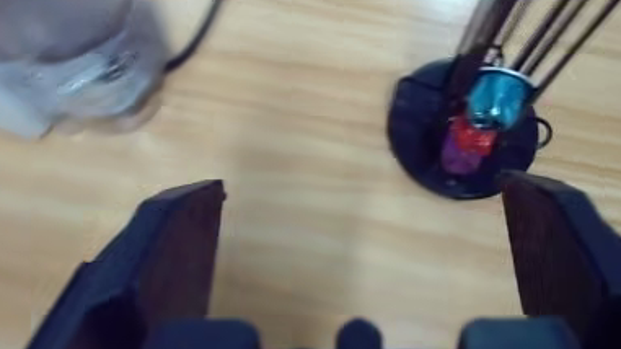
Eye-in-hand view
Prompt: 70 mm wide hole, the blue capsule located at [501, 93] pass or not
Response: yes

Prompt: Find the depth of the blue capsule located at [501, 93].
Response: 24.8 cm

